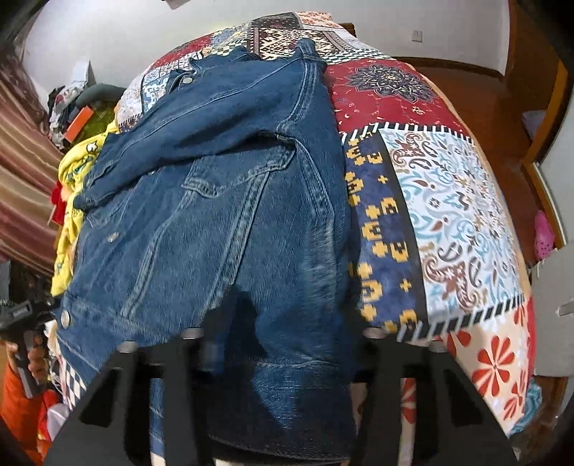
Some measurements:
i need the depth for point (270, 277) -> 117 mm
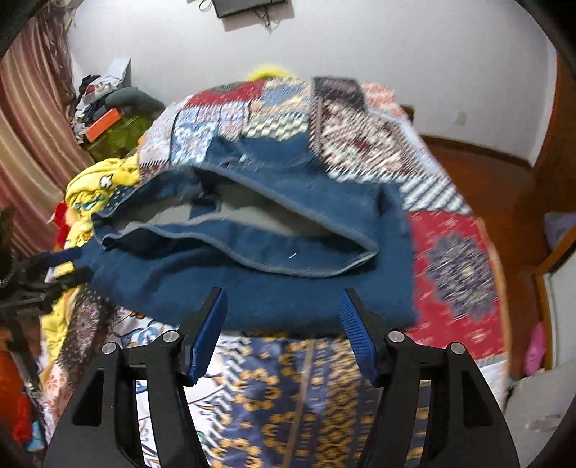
i need the depth for point (375, 295) -> 177 mm
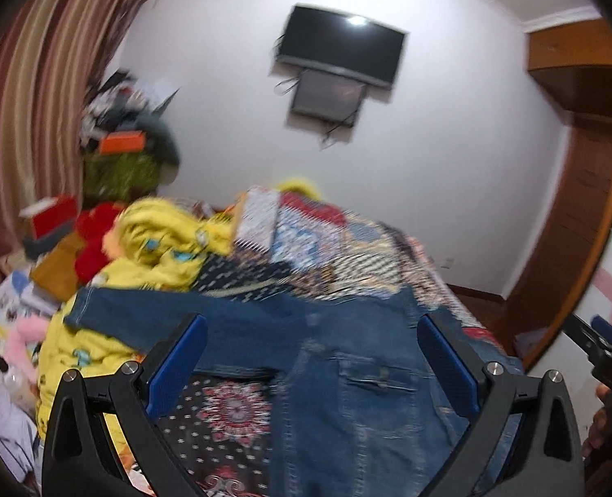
i need the depth for point (423, 326) -> 106 mm
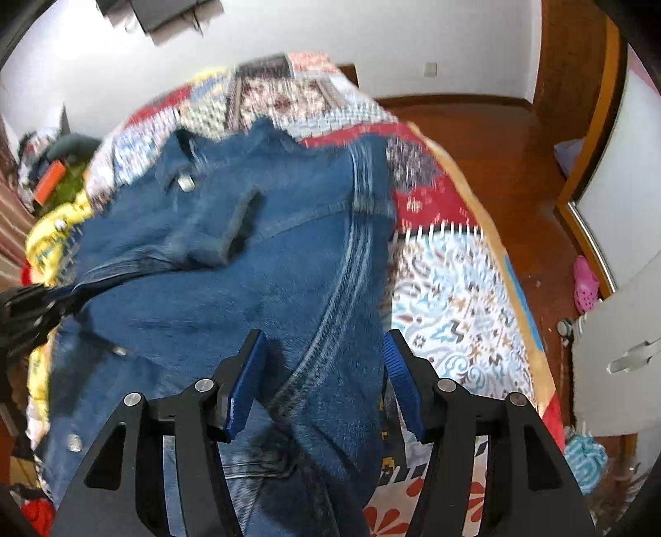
i need the depth for point (373, 150) -> 180 mm
